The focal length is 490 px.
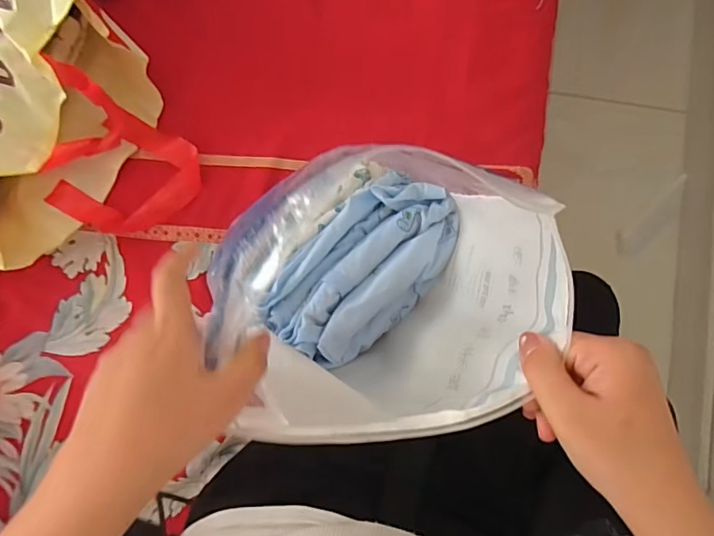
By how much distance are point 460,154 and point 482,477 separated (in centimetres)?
35.4

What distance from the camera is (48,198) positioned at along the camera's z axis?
21.76 inches

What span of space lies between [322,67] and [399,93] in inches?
3.94

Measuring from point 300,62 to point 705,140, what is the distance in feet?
2.955

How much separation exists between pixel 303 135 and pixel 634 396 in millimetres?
461

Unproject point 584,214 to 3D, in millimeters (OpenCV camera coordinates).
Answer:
(521, -123, 1118)

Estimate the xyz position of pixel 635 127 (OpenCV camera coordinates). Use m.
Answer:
(0.569, -0.288, 0.998)

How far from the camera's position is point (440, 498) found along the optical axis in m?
0.428

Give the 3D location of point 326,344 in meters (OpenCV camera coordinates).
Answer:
(-0.025, 0.065, 0.416)

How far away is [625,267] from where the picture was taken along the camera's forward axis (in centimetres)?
107.3

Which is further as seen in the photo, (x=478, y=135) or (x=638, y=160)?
(x=638, y=160)

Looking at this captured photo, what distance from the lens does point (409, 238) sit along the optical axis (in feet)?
1.449

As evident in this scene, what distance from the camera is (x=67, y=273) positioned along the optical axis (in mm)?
568

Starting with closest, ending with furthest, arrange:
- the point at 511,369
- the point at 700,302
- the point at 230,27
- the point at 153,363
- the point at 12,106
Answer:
the point at 153,363, the point at 511,369, the point at 12,106, the point at 230,27, the point at 700,302

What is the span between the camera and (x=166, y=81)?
1.919 ft

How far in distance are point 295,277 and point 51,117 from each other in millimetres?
325

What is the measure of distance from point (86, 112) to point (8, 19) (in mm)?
123

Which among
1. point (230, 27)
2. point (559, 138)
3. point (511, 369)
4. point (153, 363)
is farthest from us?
point (559, 138)

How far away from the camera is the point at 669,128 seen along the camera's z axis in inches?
38.43

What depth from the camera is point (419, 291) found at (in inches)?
18.91

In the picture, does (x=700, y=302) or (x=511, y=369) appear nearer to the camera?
(x=511, y=369)

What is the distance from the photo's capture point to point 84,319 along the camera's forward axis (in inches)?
22.13

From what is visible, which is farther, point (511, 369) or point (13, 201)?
point (13, 201)
